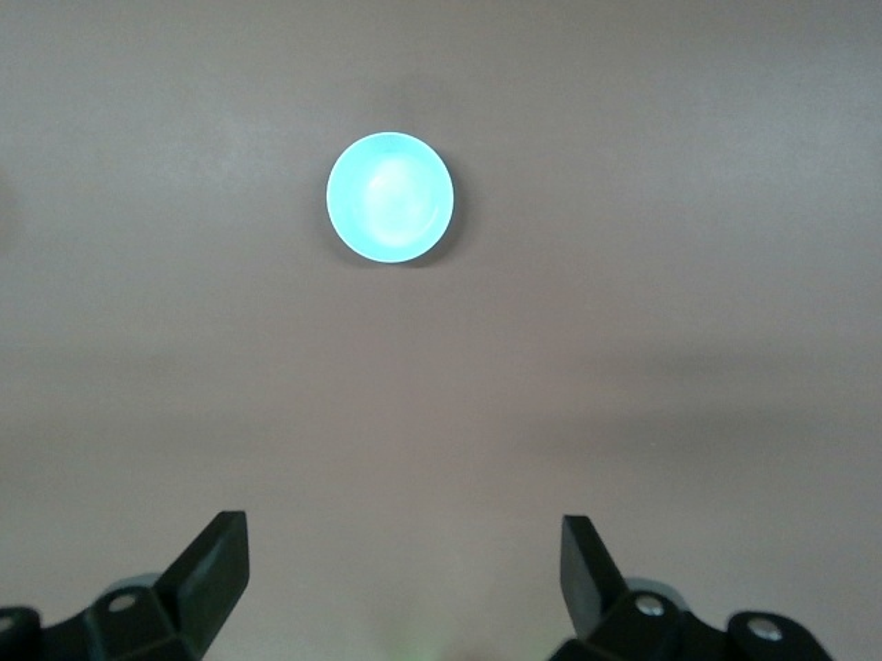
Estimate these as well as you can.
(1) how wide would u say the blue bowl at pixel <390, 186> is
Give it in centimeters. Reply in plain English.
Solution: Edge to edge, the blue bowl at pixel <390, 186> spans 12.0 cm.
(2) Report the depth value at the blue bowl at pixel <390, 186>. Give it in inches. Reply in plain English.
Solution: The distance between the lens and the blue bowl at pixel <390, 186> is 21.0 in.
